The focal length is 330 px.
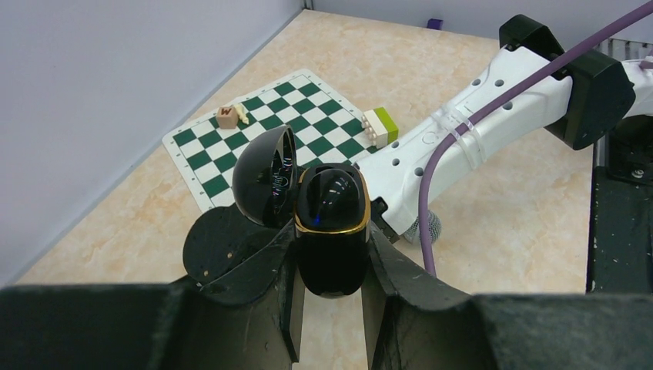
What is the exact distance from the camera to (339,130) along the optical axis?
60.8 cm

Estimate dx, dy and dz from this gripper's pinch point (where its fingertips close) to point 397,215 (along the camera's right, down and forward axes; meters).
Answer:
(0.055, 0.006, 0.129)

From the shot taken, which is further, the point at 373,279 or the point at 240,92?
the point at 240,92

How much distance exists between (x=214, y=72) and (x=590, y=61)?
681 mm

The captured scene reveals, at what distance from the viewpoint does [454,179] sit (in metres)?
0.29

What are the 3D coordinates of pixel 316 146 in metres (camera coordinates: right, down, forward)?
(-0.028, -0.069, 0.589)

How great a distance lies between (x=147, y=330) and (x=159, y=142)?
0.69 metres

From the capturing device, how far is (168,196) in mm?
548

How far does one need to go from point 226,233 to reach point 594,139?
34.3 centimetres

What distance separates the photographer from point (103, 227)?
1.709 ft

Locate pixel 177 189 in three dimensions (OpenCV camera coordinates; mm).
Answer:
(-259, 7, 556)

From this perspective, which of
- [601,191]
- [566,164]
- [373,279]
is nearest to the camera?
[373,279]

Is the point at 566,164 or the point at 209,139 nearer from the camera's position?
the point at 566,164

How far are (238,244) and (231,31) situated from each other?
660 mm

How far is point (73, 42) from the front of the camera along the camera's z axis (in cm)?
47.6

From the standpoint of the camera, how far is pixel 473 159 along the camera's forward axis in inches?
10.94

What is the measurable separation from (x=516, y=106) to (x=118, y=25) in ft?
1.92

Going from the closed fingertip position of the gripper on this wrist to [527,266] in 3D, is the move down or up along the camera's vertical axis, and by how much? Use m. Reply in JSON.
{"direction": "down", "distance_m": 0.086}

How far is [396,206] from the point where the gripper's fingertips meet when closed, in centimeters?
13.2

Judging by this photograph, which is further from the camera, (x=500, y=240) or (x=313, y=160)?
(x=313, y=160)

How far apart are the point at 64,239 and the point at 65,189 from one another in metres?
0.08

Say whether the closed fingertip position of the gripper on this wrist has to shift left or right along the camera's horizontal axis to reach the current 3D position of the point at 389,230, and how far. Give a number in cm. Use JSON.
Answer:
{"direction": "right", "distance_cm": 5.0}

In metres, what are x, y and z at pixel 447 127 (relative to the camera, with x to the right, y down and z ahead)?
(0.095, -0.047, 0.272)

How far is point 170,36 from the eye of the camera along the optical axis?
612 millimetres

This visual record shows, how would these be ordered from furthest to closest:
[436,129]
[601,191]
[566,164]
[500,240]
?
[566,164]
[601,191]
[500,240]
[436,129]

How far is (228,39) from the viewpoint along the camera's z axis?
74.1 centimetres

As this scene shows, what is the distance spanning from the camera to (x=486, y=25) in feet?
2.63
